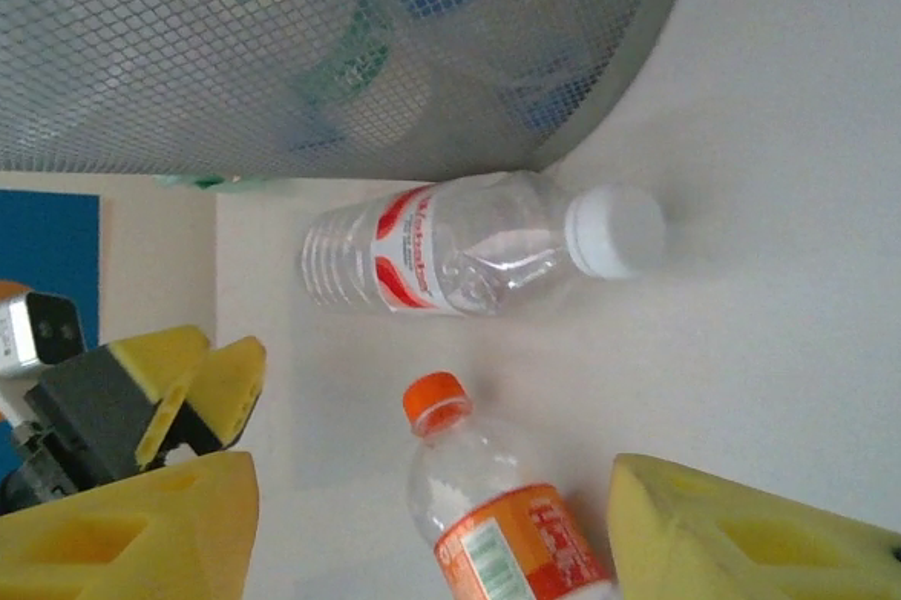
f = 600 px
Prompt: Someone who gets it right says the white cap at column 613, row 224 is on which side of the gripper in the camera view, left or right?
Response: right

Prompt: If the image were flipped top to bottom before planning, on which side, right or left, would the white cap at column 613, row 224 appear?
Response: right

